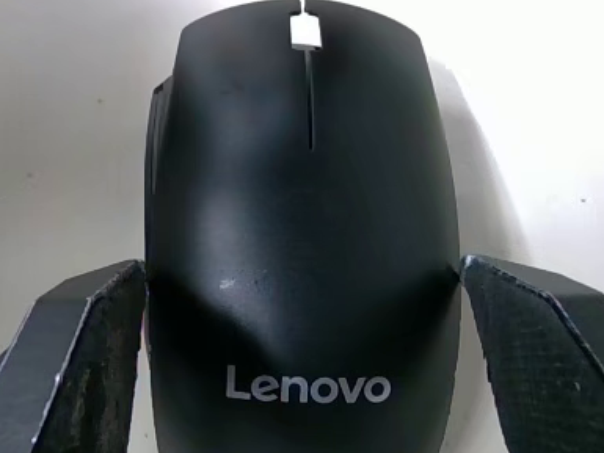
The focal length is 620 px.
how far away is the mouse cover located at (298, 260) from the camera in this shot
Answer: ~10.0 centimeters
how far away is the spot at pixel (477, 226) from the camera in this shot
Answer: ~14.1 centimeters
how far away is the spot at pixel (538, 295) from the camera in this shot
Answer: ~8.4 centimeters
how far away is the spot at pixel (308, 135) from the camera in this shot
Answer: ~11.1 centimeters
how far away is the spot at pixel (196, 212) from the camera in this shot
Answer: ~10.8 centimeters
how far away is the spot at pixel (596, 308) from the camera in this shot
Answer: ~7.7 centimeters
